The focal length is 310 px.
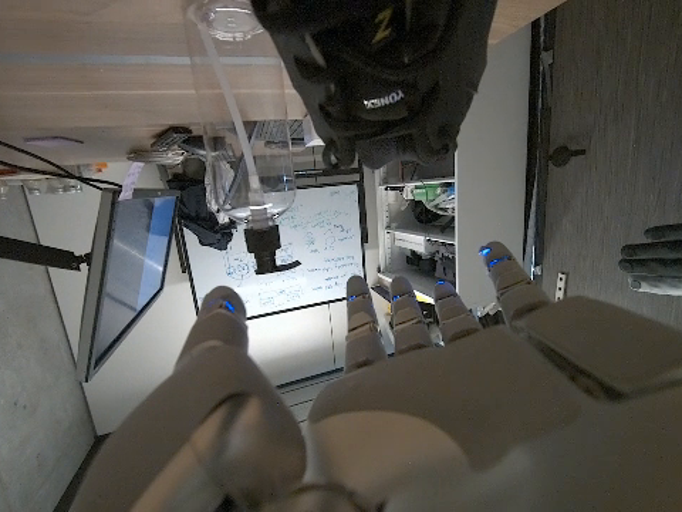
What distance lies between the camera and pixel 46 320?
6.281ft

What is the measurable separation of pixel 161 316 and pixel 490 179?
226.6cm

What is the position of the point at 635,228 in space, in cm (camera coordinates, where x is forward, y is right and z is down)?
(123.6, 118.4, -9.9)

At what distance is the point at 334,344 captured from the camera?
2.670m

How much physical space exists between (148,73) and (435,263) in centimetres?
198.8

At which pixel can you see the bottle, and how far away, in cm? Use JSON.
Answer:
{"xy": [236, 123], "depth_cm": 25.5}

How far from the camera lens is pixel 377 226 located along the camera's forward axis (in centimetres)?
245.8

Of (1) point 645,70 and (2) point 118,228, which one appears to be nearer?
(2) point 118,228

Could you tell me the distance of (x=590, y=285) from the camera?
57.15 inches

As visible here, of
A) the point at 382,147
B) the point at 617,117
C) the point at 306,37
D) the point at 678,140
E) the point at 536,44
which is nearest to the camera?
the point at 306,37

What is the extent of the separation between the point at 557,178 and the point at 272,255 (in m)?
1.734

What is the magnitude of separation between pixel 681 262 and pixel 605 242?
3.787ft

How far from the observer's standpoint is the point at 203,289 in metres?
2.052

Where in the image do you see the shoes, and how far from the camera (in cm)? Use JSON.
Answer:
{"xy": [384, 64], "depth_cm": 10.1}

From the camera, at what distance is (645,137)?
116.4 centimetres

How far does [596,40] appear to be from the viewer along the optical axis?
1298 mm

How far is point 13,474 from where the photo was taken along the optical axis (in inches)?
58.79

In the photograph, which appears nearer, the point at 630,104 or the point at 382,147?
the point at 382,147

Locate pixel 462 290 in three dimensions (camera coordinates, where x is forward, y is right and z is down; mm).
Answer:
(1659, 651, 175)
